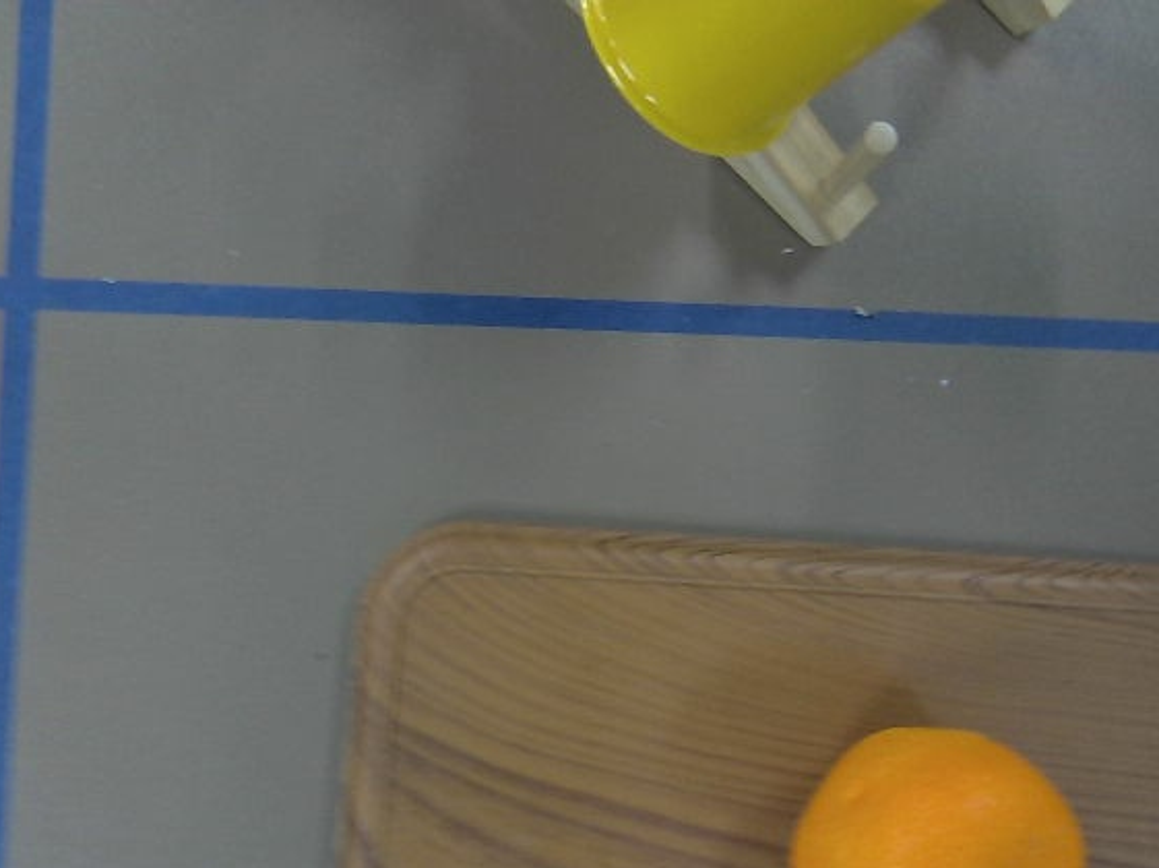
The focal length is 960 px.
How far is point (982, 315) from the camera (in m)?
0.318
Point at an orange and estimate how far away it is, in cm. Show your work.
Position in the image: (934, 846)
Edge pixels: (792, 859), (1083, 859)
Size in pixels = 1083 − 792 = 291 px
True size ≈ 7.4 cm
Depth = focal length × true size ÷ size in pixels = 960 × 7.4 ÷ 291 = 24.4 cm
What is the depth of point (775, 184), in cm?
29.5
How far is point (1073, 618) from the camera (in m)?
0.303
